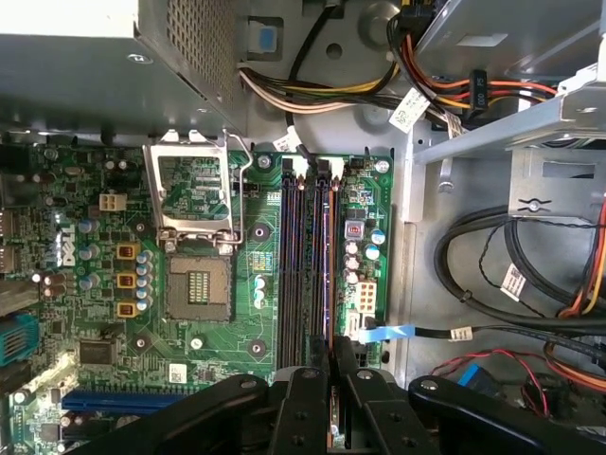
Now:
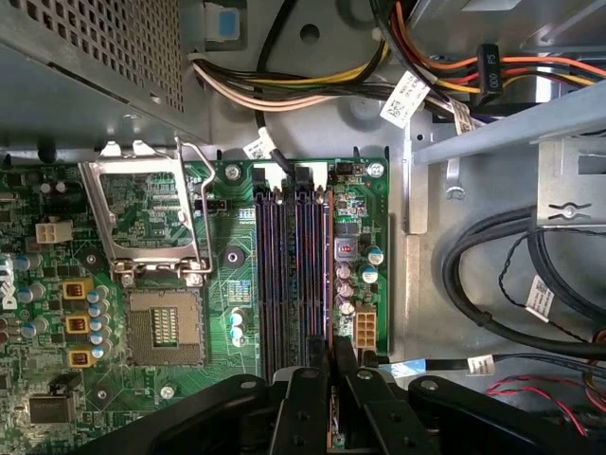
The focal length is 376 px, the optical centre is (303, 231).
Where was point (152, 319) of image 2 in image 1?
[188, 281]
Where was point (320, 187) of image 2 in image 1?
[336, 177]
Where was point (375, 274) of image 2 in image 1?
[377, 252]
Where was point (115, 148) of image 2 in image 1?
[175, 135]
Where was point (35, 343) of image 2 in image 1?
[88, 296]
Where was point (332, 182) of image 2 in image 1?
[346, 174]
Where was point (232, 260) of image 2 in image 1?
[258, 234]
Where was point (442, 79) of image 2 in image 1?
[440, 95]
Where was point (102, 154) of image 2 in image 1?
[163, 139]
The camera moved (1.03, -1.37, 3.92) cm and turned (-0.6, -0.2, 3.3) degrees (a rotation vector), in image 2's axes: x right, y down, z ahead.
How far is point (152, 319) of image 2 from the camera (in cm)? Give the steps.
In image 1: (188, 281)
Lens distortion: small
Without the rotation = (188, 281) rotated by (0.6, 0.2, -3.3) degrees = (193, 283)
Parallax in x = 193 - 152 = 41 px
Pixels from centre = 193 - 303 = -110 px
Depth = (focal length * move right - pixels from centre * move ahead) / parallax = (376 * 1.03 - (-110) * 3.92) / 41 = (387.28 - (-431.2)) / 41 = 818.48 / 41 = 20.0 cm
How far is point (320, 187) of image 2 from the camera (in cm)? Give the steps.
In image 1: (336, 177)
Lens distortion: small
Without the rotation = (336, 177) rotated by (0.6, 0.2, -3.3) degrees = (334, 171)
Parallax in y = 171 - 187 = -16 px
Pixels from centre = 171 - 231 = -60 px
Depth = (focal length * move down - pixels from centre * move ahead) / parallax = (376 * (-1.37) - (-60) * 3.92) / (-16) = (-515.12 - (-235.2)) / (-16) = -279.92 / (-16) = 17.5 cm
